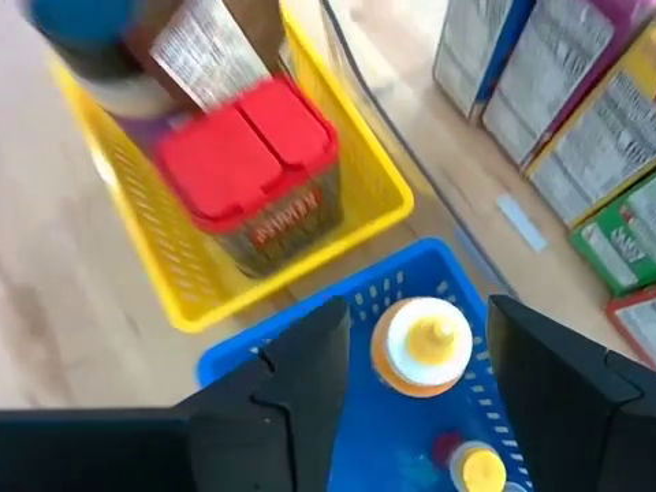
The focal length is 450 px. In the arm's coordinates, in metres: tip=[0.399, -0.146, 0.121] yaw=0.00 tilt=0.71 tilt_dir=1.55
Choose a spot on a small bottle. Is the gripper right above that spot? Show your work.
Small bottle: pixel (422, 336)
Where the gripper would land: (420, 335)
Offset right in the image: about 0.000 m
Offset up in the image: about 0.000 m
Image right, in the arm's axes = (cos(yaw), sin(yaw)) = (cos(0.00), sin(0.00)) = (1.000, 0.000)
Image up, in the arm's axes = (-sin(yaw), cos(yaw)) = (0.000, 1.000)
Move = offset right * image right + offset up * image up = 0.000 * (1.000, 0.000) + 0.000 * (0.000, 1.000) = (0.000, 0.000) m
Target = tip + move = (0.399, -0.146) + (0.000, 0.000) = (0.399, -0.146) m
Distance to move = sqrt(0.000^2 + 0.000^2) = 0.000 m
Lined up (within 0.02 m)? 0.000 < 0.02, so yes
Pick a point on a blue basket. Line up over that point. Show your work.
Blue basket: pixel (383, 459)
Where the gripper would land: (420, 335)
Offset right in the image: about -0.010 m
Offset up in the image: about -0.043 m
Image right, in the arm's axes = (cos(yaw), sin(yaw)) = (cos(0.00), sin(0.00)) = (1.000, 0.000)
Image up, in the arm's axes = (-sin(yaw), cos(yaw)) = (0.000, 1.000)
Move = offset right * image right + offset up * image up = -0.010 * (1.000, 0.000) + (-0.043) * (0.000, 1.000) = (-0.010, -0.043) m
Target = tip + move = (0.399, -0.146) + (-0.010, -0.043) = (0.389, -0.189) m
Distance to move = sqrt((-0.010)^2 + (-0.043)^2) = 0.044 m
Lined up already (within 0.02 m)? 0.044 >= 0.02, so no
